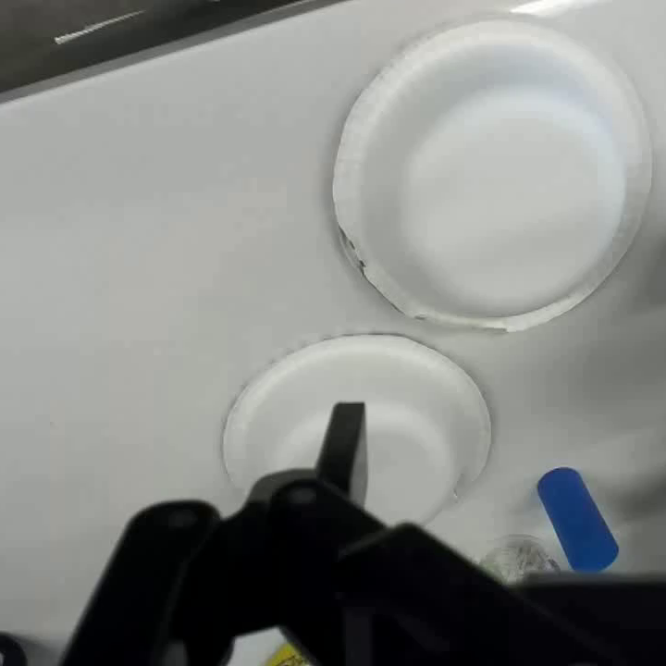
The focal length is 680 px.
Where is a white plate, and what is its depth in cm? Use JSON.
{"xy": [491, 169], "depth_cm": 28.9}
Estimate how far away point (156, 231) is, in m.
0.319
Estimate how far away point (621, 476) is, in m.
0.457
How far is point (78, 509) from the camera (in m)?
0.398
